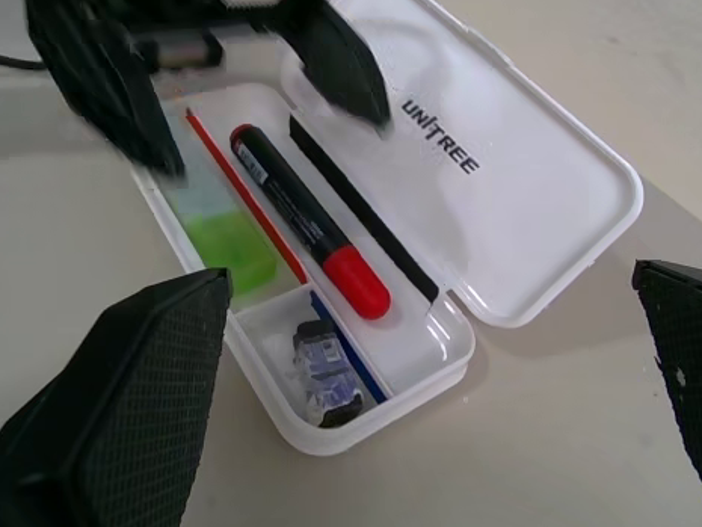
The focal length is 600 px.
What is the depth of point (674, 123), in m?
0.39
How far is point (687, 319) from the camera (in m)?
0.09
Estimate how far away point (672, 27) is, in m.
0.48
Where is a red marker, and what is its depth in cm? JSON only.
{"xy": [326, 243], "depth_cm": 26.0}
